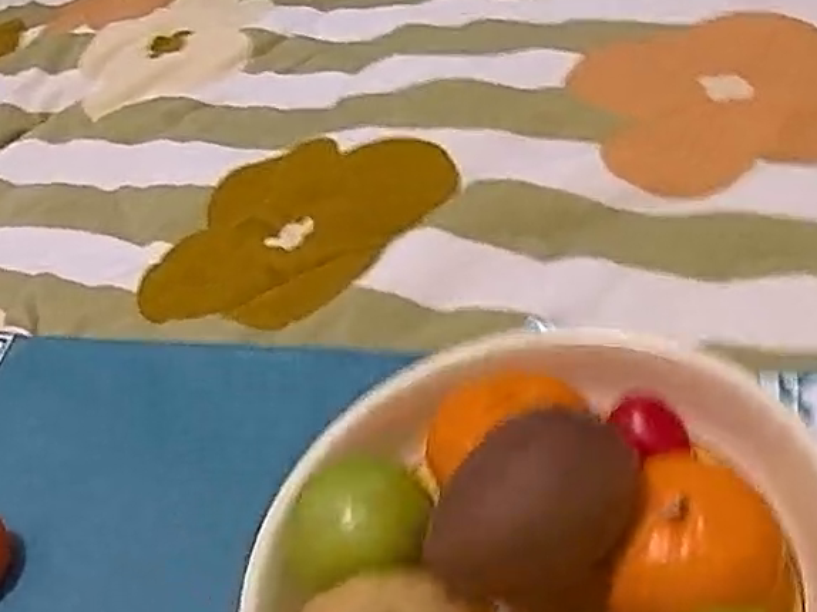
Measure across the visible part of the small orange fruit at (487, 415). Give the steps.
Actual size ≈ 5.1 cm
Edges: (423, 449), (558, 378)
Apparent size = sqrt((558 - 423)^2 + (449 - 378)^2) = 153 px
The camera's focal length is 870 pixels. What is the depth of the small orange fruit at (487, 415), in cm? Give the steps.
Depth = focal length * actual size / apparent size = 870 * 5.1 / 153 = 29.0 cm
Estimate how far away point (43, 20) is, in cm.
108.8
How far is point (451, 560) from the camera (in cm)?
23.3
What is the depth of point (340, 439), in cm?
30.7
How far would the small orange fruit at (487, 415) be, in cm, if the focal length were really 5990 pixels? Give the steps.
Depth = focal length * actual size / apparent size = 5990 * 5.1 / 153 = 199.7 cm
